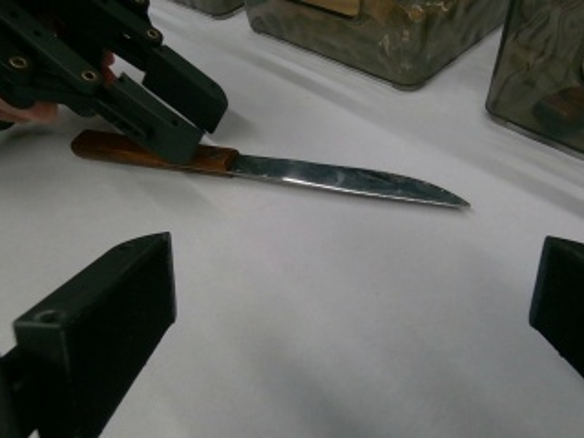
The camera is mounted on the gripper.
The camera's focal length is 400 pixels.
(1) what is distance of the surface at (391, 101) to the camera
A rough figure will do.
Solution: roughly 8 inches
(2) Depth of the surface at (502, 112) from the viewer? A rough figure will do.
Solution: roughly 7 inches
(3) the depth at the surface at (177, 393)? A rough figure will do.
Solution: roughly 5 inches
